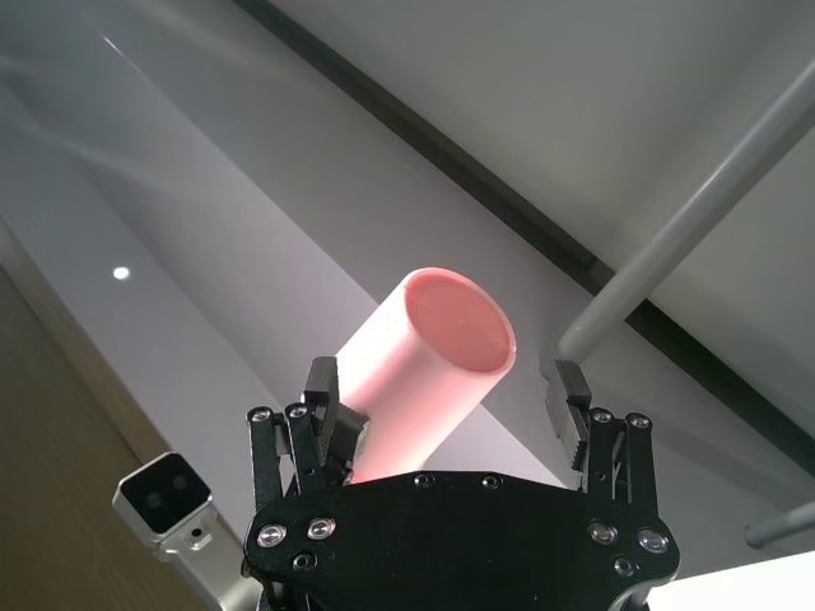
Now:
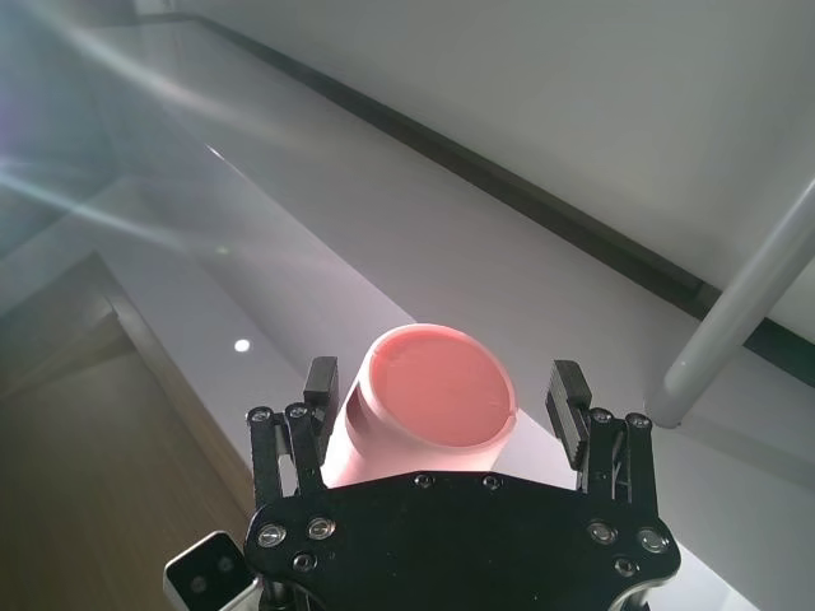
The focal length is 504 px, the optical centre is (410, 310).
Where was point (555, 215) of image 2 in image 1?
[475, 180]
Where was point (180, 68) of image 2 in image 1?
out of view
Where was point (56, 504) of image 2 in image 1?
out of view
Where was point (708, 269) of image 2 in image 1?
[603, 248]
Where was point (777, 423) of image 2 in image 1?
[638, 384]
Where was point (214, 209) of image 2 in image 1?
[111, 118]
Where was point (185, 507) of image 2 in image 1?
[60, 439]
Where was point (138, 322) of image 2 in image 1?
[3, 234]
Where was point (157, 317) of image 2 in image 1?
[29, 231]
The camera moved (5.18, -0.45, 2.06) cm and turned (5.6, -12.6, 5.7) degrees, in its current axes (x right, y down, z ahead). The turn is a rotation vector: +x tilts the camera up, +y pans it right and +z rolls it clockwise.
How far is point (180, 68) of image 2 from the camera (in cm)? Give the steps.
Same point in image 1: out of view, so can't triangulate
Depth ≈ 146.3 cm
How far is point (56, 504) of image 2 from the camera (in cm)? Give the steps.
Same point in image 1: out of view, so can't triangulate
Depth ≈ 116.9 cm
